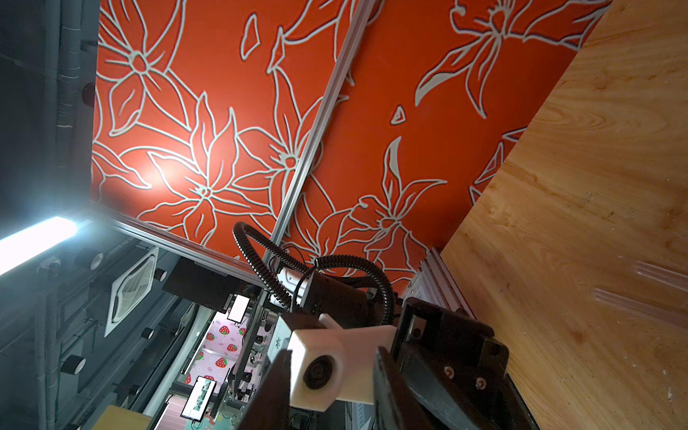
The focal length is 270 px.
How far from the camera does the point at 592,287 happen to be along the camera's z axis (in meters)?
0.355

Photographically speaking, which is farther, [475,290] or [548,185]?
[475,290]

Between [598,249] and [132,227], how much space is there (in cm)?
97.3

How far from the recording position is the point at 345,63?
1.843ft

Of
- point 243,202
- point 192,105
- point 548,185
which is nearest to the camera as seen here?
point 548,185

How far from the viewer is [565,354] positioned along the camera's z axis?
35.7 cm

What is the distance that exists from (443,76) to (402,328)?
579 mm

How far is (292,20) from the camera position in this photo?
53.8 cm

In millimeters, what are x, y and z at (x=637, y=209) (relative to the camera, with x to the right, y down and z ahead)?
(359, -7, 339)

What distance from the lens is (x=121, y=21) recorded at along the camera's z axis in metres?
0.527

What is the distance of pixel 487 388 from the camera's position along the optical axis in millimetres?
156

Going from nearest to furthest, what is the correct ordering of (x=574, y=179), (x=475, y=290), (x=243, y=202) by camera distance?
(x=574, y=179), (x=475, y=290), (x=243, y=202)

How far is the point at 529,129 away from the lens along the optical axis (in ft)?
1.844

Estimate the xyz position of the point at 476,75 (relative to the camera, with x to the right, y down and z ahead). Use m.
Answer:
(0.293, -0.289, 0.597)

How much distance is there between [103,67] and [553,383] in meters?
0.968

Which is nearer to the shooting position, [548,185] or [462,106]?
[548,185]

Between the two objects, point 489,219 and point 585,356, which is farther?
point 489,219

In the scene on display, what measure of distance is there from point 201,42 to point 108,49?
0.204m

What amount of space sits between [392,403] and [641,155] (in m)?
0.480

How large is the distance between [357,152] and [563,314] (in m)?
0.474

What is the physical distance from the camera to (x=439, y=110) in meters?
0.625

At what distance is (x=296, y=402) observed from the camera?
14.0 cm

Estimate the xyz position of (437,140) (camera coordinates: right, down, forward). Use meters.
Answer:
(0.224, -0.170, 0.652)
